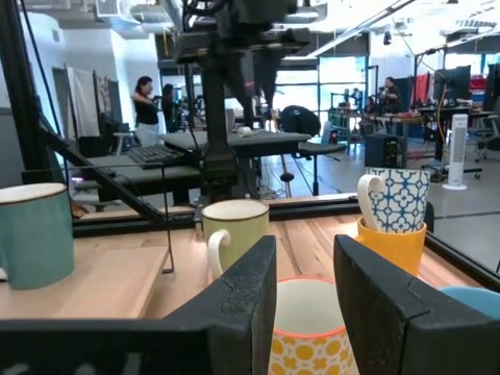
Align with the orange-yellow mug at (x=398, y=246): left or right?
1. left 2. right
2

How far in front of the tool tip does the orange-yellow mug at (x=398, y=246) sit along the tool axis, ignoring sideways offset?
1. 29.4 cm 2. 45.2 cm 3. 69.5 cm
1

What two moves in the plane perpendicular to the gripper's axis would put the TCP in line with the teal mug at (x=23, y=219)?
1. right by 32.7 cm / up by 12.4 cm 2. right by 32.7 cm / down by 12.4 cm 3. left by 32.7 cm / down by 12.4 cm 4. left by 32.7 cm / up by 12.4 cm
3

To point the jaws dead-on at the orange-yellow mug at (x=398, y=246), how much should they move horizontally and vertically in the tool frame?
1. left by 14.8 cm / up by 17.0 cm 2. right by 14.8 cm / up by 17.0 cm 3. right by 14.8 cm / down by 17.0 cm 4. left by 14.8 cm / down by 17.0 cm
3

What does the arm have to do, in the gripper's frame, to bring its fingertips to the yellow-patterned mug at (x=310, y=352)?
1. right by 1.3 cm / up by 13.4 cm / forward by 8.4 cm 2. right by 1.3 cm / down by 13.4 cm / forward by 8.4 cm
2

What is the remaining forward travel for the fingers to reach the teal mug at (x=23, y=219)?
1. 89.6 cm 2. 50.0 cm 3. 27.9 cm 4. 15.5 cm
3

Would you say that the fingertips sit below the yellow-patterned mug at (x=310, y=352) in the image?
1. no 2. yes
1

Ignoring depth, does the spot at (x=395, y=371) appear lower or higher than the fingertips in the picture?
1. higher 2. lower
2

